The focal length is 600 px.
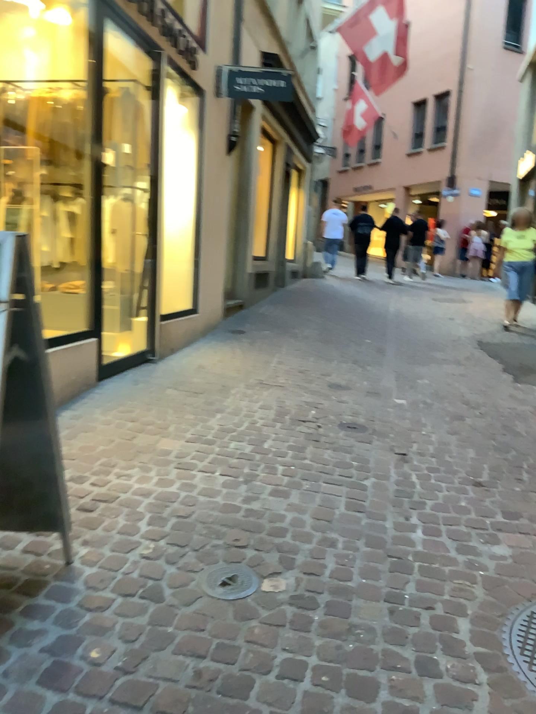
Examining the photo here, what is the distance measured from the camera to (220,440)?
3.30 metres

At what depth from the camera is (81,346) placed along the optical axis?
381 centimetres

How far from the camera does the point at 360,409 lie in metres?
4.03

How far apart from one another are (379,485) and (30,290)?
1.89 m

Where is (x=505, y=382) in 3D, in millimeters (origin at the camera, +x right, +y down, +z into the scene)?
(1949, 270, 4879)

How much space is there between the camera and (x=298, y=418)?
375 cm

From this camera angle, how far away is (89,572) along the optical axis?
206cm

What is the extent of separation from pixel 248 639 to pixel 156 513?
2.69ft

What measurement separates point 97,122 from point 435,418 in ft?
9.62

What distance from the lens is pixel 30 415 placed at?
1.86 meters

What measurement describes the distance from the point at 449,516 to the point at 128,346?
9.51 ft

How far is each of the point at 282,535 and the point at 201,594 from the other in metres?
0.49

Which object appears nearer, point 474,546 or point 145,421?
point 474,546

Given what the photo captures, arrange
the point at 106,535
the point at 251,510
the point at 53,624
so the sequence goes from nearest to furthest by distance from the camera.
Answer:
the point at 53,624 → the point at 106,535 → the point at 251,510

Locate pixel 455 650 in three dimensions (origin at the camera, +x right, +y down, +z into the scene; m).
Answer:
(0.56, 0.90, 1.78)

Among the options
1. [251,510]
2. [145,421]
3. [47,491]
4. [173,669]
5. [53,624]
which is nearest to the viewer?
[173,669]

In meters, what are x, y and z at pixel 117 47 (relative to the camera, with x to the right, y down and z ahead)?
(-1.07, -2.15, 4.25)

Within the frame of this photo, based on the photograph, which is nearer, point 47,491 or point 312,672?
point 312,672

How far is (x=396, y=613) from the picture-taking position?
76.4 inches

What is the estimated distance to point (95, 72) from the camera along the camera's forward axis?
12.5ft

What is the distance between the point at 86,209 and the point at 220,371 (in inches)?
62.1

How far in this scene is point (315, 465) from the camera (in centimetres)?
308
